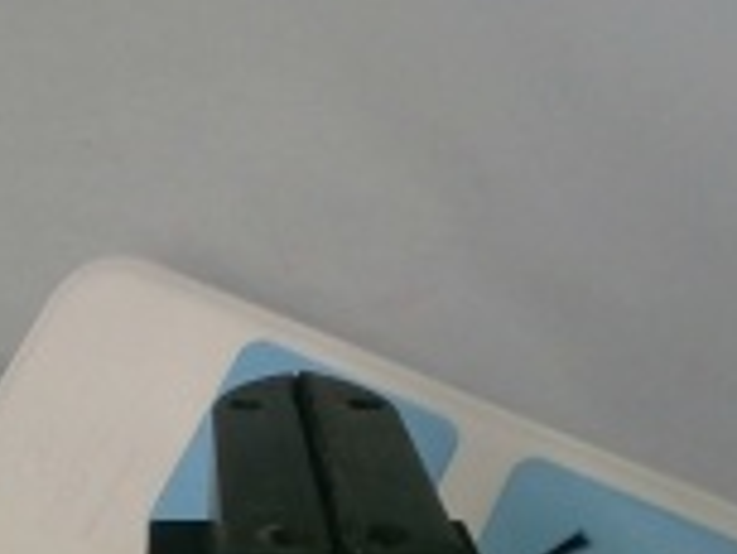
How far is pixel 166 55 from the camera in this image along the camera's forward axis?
0.712ft

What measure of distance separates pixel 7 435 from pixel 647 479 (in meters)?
0.09

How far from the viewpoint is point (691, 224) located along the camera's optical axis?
19.1cm

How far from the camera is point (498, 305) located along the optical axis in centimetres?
18.7

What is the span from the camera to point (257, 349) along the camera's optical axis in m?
0.15

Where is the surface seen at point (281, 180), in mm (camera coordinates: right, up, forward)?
(-17, 18, 201)

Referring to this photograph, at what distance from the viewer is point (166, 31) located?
0.722 ft

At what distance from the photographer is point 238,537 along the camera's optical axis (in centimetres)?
7.5

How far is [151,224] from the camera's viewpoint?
0.655 feet

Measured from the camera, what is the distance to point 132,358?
156mm

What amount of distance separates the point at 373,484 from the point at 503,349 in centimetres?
10.2

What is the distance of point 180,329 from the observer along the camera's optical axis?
0.16m

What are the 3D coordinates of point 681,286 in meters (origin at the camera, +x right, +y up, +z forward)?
(0.051, -0.002, 0.186)

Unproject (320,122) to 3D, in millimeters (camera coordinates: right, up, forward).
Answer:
(-10, 29, 207)

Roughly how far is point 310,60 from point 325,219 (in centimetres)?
3.6

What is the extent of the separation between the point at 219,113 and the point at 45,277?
47 millimetres

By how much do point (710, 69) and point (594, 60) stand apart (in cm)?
2.0

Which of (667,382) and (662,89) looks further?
(662,89)

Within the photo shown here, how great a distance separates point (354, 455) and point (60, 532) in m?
0.07
